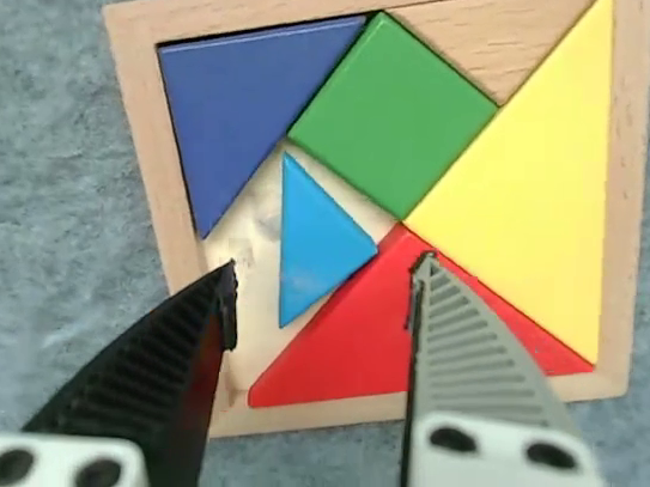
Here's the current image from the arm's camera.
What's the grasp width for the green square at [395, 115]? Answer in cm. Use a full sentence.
Width-wise, the green square at [395, 115] comes in at 3.5 centimetres.
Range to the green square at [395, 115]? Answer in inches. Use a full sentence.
The camera sees the green square at [395, 115] at a depth of 5.0 inches.
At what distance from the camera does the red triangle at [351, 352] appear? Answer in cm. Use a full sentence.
The estimated depth of the red triangle at [351, 352] from the camera is 14.6 centimetres.
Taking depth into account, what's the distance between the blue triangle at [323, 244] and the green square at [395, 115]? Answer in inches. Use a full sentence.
The segment joining the blue triangle at [323, 244] and the green square at [395, 115] has a length of 1.5 inches.
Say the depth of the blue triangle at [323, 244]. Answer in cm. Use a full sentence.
The camera is separated from the blue triangle at [323, 244] by 13.9 centimetres.
